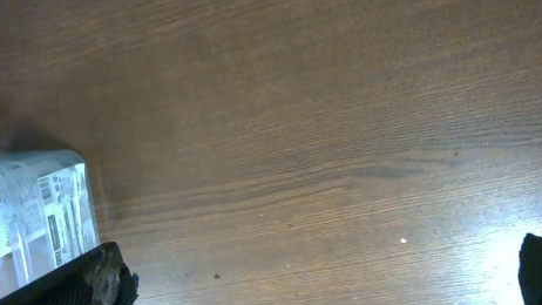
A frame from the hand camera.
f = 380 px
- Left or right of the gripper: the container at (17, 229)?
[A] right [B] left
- [B]
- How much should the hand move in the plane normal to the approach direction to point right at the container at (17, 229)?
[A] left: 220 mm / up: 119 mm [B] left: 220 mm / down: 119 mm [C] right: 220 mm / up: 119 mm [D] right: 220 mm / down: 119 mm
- [B]
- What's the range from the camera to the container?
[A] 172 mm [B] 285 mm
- [B]
